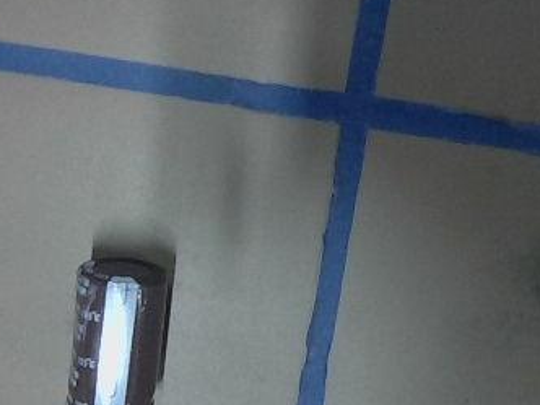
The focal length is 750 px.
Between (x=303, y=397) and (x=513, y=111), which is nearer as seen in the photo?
(x=513, y=111)

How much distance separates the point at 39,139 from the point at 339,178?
0.342 ft

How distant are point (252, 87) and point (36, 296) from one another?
10.9 cm

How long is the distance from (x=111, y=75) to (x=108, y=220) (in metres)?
0.05

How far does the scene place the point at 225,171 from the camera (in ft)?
0.86

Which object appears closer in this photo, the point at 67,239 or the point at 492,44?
the point at 492,44

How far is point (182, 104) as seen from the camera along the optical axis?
258 mm

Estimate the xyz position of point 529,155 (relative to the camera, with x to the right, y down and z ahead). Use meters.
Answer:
(0.088, -0.016, 0.253)

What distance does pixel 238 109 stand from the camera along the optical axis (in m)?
0.26

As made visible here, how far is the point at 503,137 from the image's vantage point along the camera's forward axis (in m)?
0.25

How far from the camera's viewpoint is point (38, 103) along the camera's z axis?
0.26 metres

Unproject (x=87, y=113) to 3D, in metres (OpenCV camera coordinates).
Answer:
(-0.063, -0.031, 0.261)

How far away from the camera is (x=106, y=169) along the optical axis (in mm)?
264

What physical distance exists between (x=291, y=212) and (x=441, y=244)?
0.175 feet

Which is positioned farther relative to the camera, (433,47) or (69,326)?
(69,326)

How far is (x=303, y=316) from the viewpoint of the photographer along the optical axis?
0.27 m

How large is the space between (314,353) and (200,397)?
1.80 inches

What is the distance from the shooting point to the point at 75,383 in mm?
251

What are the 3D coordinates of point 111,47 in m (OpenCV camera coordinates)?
(-0.053, -0.052, 0.256)

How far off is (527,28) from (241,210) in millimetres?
113

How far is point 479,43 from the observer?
24.7cm
